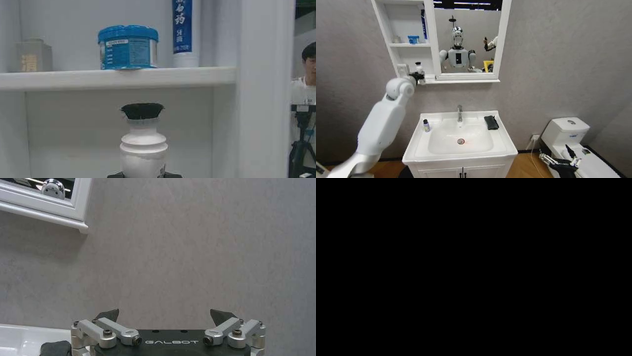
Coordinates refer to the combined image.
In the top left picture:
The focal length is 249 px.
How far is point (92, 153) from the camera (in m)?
0.36
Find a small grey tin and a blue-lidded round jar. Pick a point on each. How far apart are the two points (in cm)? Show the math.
Small grey tin: at (34, 56), depth ≈ 28.8 cm
Blue-lidded round jar: at (128, 47), depth ≈ 24.6 cm
Gap across the image ≈ 10.9 cm
Depth gap = 28.8 - 24.6 = 4.2 cm
Distance = √(gap across the image² + depth gap²) = √(10.9² + 4.2²) = 11.7 cm
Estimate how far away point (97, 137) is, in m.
0.35
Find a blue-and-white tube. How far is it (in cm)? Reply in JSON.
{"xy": [182, 18], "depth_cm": 30.3}
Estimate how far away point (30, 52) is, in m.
0.29
